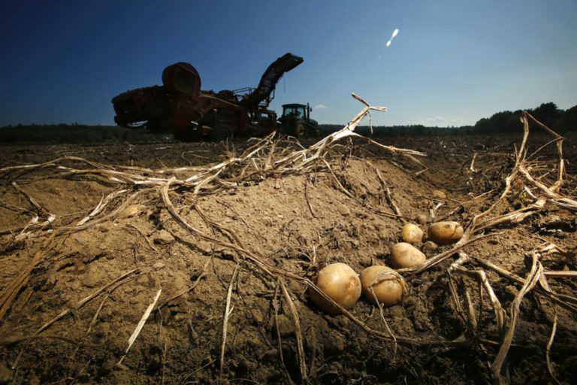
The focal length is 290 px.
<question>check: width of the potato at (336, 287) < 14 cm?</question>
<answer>yes</answer>
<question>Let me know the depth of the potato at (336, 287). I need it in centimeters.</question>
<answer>40.7</answer>
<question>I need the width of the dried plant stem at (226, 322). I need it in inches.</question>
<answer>0.2</answer>
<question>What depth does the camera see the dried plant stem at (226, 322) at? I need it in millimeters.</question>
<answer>379</answer>
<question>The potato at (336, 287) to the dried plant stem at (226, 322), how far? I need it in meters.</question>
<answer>0.154</answer>
